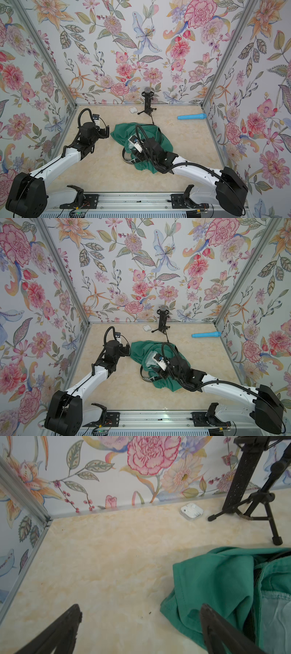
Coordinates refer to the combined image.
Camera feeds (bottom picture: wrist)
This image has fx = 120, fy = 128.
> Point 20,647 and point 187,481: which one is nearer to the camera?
Point 20,647.
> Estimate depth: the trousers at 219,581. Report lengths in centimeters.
Approximately 24.2 centimetres.
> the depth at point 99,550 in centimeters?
Approximately 35.0 centimetres.
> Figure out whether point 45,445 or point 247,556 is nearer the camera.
Point 247,556.
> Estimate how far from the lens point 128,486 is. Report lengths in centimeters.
Approximately 42.7 centimetres.
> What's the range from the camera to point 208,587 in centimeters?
Approximately 23.4 centimetres.
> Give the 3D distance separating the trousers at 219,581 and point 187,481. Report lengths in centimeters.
Approximately 33.7 centimetres.
